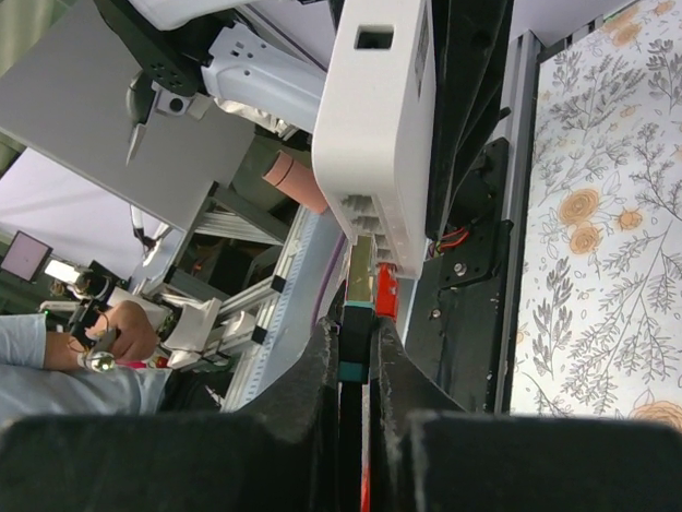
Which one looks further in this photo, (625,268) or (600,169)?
(600,169)

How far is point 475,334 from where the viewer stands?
45.4 centimetres

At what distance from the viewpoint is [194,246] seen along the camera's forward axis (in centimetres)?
295.2

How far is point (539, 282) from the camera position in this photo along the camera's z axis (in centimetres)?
42.5

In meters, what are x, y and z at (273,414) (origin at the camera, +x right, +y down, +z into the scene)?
(-0.010, 0.024, 0.072)

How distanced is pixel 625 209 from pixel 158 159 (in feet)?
7.227

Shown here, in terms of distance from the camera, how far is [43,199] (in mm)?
2937

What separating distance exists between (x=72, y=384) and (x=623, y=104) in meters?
1.197

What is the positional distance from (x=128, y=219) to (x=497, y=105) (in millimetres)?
3231

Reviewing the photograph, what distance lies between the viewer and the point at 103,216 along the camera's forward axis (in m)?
3.054

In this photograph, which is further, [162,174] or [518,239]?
[162,174]

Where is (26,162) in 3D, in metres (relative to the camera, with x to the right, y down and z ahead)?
(-1.901, -0.567, 2.910)

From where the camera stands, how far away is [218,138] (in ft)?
7.930

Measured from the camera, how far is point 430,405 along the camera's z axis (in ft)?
0.257

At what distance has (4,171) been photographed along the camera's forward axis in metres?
2.878

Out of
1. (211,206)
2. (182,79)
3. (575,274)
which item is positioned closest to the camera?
(575,274)

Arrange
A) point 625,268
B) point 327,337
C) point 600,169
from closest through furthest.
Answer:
point 327,337 → point 625,268 → point 600,169

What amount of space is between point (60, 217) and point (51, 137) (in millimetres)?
1143

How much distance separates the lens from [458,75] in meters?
0.182

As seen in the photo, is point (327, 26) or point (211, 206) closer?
point (327, 26)

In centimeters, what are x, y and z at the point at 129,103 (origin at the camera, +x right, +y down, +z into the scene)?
(-29.2, -21.1, 66.3)

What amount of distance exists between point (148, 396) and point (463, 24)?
3.872 feet

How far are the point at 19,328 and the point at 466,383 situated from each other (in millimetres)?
1074
